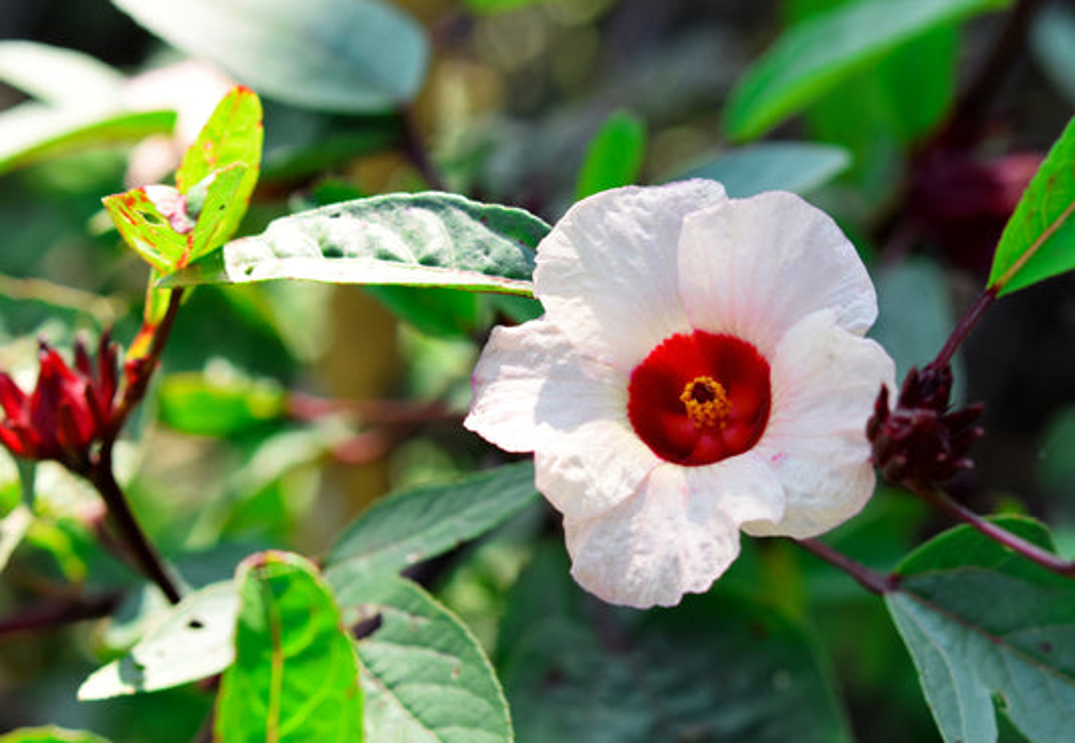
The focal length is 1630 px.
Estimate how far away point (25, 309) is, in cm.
43.1
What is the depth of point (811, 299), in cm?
29.5
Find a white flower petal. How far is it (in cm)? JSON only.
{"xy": [821, 425], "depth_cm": 28.7}
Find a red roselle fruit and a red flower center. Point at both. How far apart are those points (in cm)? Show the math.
Red roselle fruit: at (922, 431), depth: about 29.0 cm
Red flower center: at (700, 398), depth: about 32.7 cm
Difference in the image plane: about 3.6 cm
Depth difference = 32.7 - 29.0 = 3.7 cm
Straight-line distance = sqrt(difference in the image plane^2 + depth difference^2) = sqrt(3.6^2 + 3.7^2) = 5.2 cm
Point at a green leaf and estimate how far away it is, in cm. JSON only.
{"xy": [388, 245], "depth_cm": 30.0}
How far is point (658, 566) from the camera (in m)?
0.280
